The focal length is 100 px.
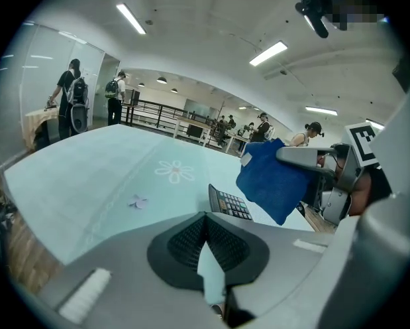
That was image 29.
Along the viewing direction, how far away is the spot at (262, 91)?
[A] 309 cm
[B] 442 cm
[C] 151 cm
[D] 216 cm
[A]
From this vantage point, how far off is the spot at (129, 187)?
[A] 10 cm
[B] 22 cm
[B]
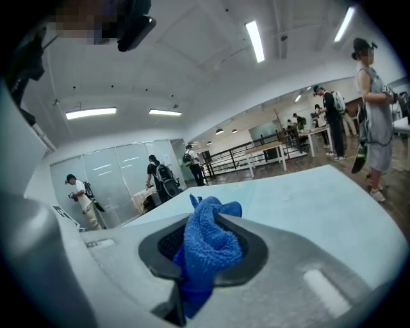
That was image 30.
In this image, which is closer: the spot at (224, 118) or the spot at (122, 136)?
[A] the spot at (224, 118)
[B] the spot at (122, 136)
[B]
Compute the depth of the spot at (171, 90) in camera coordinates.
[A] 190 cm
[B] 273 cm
[B]
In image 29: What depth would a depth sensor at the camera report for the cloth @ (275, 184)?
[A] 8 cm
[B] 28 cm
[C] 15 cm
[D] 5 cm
[C]
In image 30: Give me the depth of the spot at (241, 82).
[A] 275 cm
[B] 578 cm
[A]
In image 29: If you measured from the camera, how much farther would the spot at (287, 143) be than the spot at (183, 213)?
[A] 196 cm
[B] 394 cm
[B]
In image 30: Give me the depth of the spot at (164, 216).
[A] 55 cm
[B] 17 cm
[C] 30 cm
[A]
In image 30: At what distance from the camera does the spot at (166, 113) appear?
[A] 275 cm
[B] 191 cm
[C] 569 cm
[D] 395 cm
[A]
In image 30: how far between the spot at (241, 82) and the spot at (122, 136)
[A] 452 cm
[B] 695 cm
[A]
